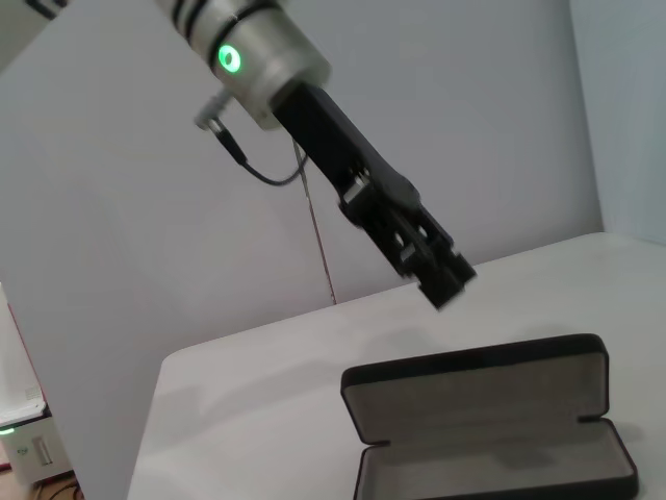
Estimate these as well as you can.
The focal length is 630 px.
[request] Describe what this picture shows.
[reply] A robot arm with a black gripper and a glowing green ring reaches over a white table, where an open dark case with a grey lining sits.
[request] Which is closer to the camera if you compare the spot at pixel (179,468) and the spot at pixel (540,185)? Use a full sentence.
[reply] Out of the spot at pixel (179,468) and the spot at pixel (540,185), closest to the camera is the spot at pixel (179,468).
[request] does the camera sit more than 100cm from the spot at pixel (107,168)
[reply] no
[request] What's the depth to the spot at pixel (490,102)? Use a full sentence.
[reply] The range from the camera to the spot at pixel (490,102) is 78.2cm.
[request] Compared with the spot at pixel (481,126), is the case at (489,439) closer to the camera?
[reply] yes
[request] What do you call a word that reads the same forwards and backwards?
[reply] A palindrome.
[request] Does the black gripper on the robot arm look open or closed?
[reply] It looks closed.
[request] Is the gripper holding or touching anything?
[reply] No, the gripper does not appear to be holding or touching anything.
